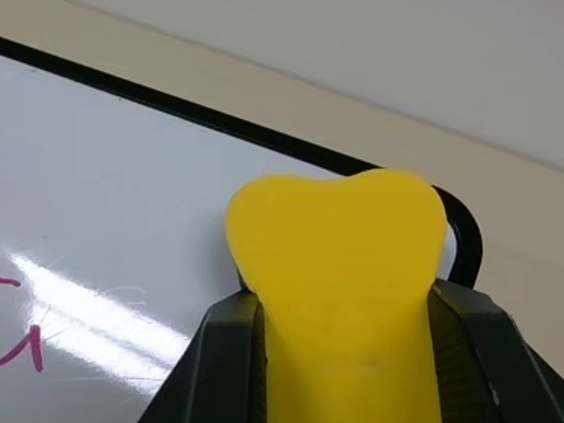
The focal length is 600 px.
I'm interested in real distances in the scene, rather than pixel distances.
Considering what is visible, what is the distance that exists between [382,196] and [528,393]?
0.045m

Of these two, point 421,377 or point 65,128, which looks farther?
point 65,128

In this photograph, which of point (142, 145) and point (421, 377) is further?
point (142, 145)

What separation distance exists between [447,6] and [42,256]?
193mm

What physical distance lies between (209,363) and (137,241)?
0.177 feet

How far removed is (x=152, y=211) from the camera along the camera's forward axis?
0.124 m

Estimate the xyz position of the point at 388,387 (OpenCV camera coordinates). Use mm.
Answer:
(17, 28, 91)

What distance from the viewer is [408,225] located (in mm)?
102

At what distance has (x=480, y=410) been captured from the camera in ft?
0.228

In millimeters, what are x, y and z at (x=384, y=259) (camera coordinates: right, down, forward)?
(17, 8, 100)

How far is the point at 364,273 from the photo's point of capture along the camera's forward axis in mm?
99

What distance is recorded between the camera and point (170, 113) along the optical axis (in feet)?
0.446

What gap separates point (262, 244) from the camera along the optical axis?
0.101 meters

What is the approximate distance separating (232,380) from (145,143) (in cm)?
7.3

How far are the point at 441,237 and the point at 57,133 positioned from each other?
0.278ft

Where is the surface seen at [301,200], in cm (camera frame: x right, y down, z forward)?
(0.3, -0.2, 10.4)

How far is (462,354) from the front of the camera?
0.258ft

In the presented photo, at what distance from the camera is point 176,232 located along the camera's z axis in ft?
0.403

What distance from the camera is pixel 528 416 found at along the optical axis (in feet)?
0.212

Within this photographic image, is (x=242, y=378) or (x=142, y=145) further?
(x=142, y=145)

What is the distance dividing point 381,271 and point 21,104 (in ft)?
0.294
